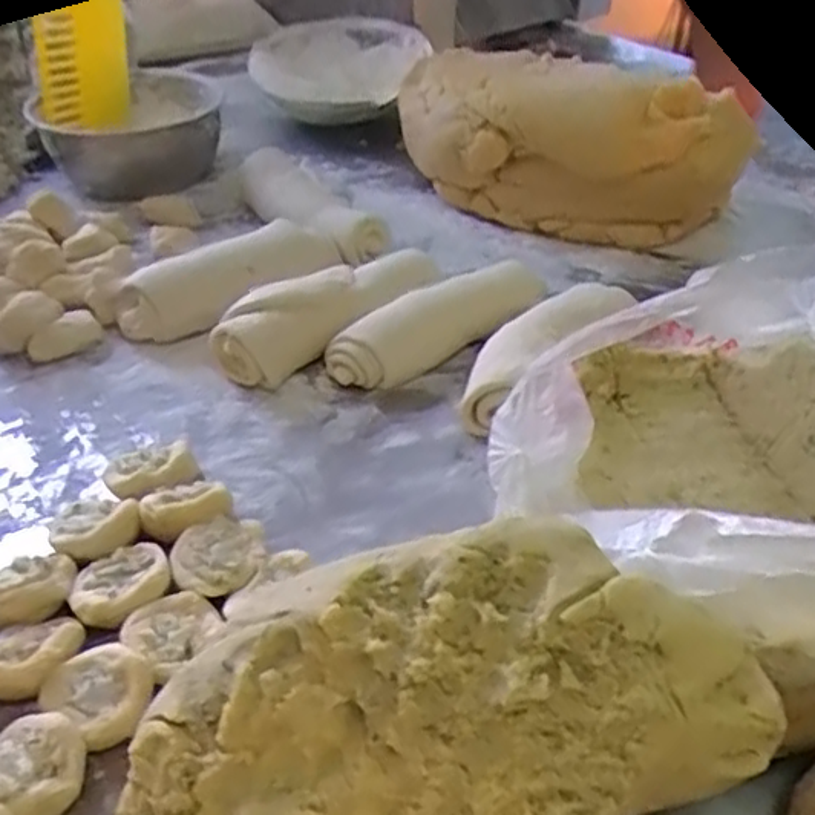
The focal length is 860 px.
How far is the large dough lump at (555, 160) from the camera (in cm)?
80.6
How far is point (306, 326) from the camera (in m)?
0.64
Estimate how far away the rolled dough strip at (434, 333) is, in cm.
65.5
